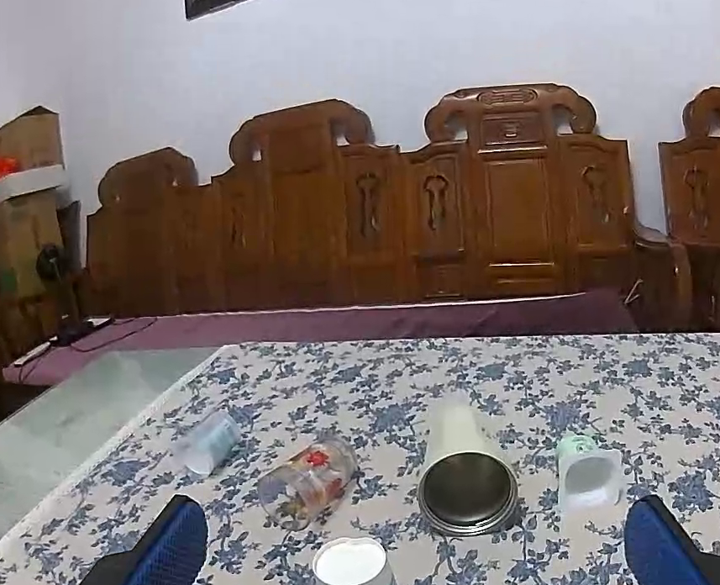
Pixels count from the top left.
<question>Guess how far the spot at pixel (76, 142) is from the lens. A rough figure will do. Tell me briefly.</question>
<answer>That's 2.1 m.</answer>
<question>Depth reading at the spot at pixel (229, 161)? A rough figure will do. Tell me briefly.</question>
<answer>Around 1.8 m.</answer>
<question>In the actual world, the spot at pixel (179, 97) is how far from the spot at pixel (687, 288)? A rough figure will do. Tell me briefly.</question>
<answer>Approximately 1.8 m.</answer>
